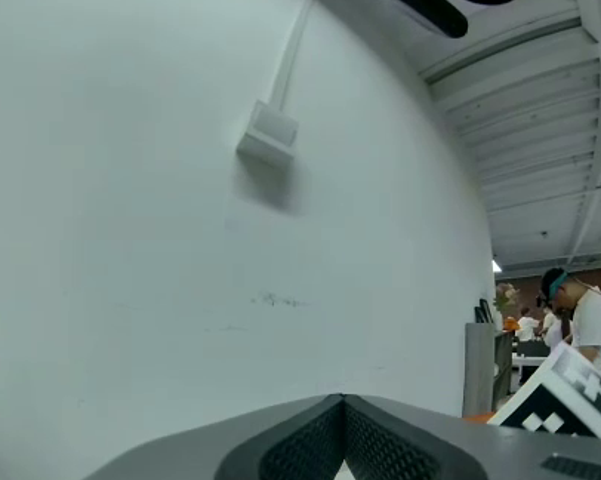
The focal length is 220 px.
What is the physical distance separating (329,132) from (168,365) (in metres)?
0.528

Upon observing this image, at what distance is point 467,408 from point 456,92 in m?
1.786

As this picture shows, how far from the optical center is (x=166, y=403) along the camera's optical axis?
21.3 cm

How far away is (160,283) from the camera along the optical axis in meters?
0.257

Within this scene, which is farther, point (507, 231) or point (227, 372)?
point (507, 231)

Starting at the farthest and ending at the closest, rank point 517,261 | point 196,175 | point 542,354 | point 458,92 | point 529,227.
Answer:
1. point 517,261
2. point 529,227
3. point 542,354
4. point 458,92
5. point 196,175

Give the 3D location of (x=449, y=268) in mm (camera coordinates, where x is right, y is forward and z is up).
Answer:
(599, 778, -98)

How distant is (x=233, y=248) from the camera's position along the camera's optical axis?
321 mm

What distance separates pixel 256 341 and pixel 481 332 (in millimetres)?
990

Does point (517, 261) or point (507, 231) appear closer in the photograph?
point (507, 231)

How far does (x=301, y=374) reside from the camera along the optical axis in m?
0.321

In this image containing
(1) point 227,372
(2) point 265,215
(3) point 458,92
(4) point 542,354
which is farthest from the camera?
(4) point 542,354

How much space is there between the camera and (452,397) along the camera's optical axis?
612 mm

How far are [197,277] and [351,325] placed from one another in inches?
11.39

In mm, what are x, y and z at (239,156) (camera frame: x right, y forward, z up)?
(-99, 362, 134)

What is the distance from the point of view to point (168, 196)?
0.948 ft

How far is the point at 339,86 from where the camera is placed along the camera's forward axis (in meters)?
0.585

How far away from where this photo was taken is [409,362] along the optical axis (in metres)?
0.491

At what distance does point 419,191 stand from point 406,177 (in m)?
0.090

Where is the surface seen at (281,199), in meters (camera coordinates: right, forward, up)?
(-0.032, 0.389, 0.069)

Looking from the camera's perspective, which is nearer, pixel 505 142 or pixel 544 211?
pixel 505 142

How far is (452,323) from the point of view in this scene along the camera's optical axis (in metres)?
0.707

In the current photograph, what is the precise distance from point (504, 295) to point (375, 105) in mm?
1284
